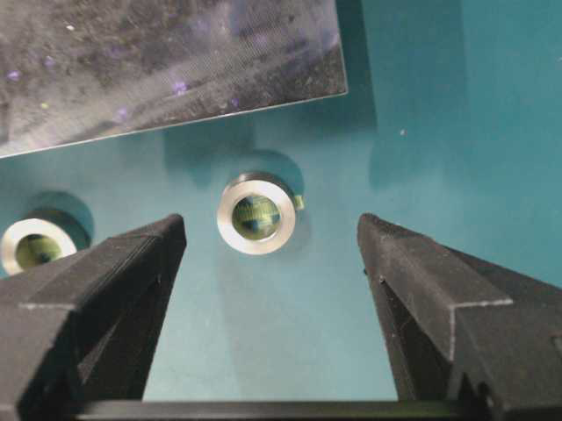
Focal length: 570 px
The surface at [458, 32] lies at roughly 169 mm from the camera.
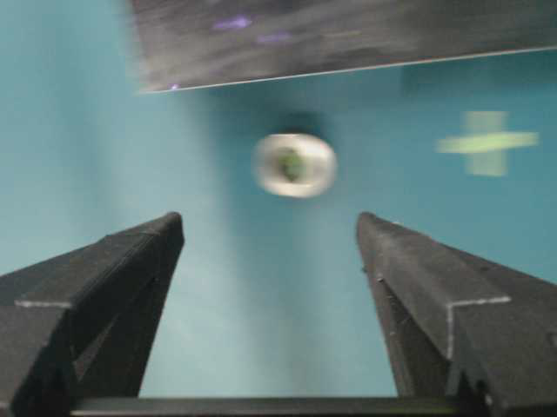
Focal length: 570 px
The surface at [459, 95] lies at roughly 205 mm from the camera.
